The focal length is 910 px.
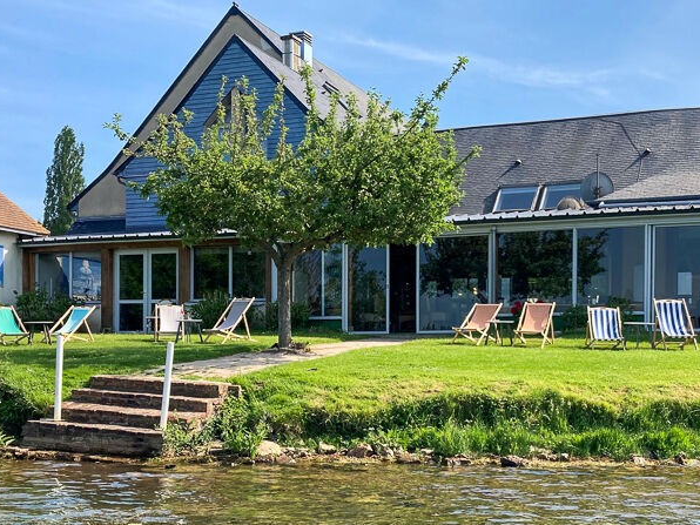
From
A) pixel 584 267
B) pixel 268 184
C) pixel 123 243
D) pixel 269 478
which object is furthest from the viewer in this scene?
pixel 123 243

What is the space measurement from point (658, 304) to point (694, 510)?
328 inches

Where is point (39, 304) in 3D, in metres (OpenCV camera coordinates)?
(-7.59, 1.03, 22.64)

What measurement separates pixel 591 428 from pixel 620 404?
1.53 ft

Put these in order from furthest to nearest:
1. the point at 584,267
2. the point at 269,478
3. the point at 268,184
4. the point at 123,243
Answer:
the point at 123,243 > the point at 584,267 > the point at 268,184 > the point at 269,478

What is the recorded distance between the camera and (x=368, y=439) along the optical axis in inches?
399

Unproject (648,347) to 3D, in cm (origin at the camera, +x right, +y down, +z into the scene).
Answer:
(504, 143, 1525)

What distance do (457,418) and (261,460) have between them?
7.47 feet

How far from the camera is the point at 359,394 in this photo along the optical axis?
10760mm

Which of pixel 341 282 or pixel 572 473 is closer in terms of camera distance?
pixel 572 473

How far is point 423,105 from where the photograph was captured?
46.2 feet

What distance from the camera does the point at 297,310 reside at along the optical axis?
20.5 metres

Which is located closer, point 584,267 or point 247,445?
point 247,445

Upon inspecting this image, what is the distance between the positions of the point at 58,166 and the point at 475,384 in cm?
4365

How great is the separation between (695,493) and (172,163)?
9.43 meters

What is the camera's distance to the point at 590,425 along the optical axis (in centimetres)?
1008

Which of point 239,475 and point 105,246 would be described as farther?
point 105,246

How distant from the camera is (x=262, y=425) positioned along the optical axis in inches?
410

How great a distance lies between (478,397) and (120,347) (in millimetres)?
7289

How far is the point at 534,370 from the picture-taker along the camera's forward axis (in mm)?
11653

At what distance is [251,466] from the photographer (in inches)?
377

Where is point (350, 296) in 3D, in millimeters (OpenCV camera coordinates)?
(18, 765, 20558)

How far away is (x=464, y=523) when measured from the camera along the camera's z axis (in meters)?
7.09
